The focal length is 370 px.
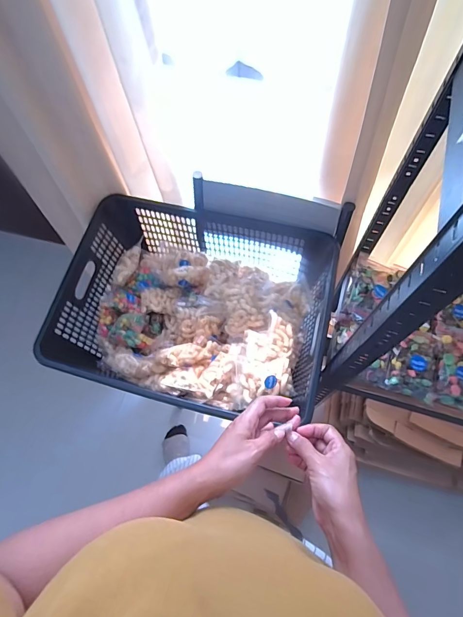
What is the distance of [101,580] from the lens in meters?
0.221

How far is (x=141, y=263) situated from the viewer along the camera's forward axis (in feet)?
3.027

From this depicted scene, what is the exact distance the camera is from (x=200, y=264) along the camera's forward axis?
0.935 m

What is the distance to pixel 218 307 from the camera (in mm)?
890

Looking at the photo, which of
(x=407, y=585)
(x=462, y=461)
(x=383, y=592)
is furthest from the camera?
(x=407, y=585)

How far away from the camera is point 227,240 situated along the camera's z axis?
0.892 metres

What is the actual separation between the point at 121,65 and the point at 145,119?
9.3 cm

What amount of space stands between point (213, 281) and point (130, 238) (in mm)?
233

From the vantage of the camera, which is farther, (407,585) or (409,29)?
(407,585)

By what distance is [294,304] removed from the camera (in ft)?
2.840

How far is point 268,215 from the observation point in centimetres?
79.7

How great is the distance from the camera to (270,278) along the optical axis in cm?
92.9

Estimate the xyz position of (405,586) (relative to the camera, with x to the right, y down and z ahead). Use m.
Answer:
(0.531, 0.848, 1.128)

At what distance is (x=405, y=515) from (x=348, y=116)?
121.3cm

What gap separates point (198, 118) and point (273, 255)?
1.192ft

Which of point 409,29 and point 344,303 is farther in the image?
point 344,303

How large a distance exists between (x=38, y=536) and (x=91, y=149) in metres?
0.722

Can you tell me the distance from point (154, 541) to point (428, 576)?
1.262m

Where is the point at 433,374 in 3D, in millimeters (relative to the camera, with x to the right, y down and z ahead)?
(366, 120, 670)

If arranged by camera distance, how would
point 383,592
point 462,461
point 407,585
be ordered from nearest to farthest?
1. point 383,592
2. point 462,461
3. point 407,585

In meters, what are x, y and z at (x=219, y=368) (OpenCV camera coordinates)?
(-0.027, 0.129, 0.796)

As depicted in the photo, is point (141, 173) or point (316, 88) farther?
point (141, 173)

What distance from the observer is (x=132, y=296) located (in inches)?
35.06
